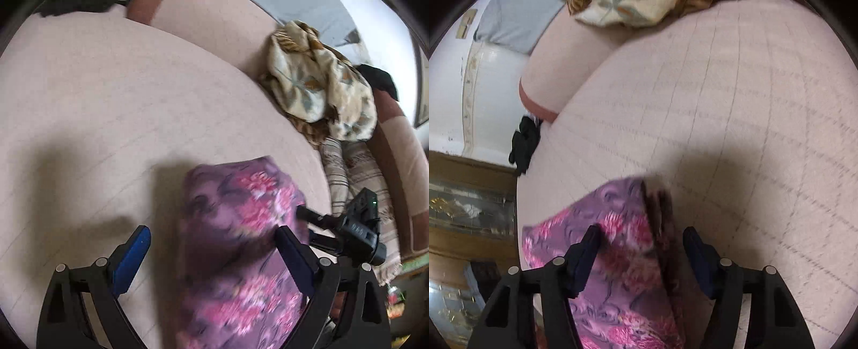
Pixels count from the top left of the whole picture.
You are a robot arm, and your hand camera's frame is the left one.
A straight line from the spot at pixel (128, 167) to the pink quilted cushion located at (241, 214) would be 100 mm long.
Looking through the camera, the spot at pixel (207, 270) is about 91 mm away.
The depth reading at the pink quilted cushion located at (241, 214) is 102 mm.
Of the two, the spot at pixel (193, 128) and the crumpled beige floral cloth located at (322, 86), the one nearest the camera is the spot at pixel (193, 128).
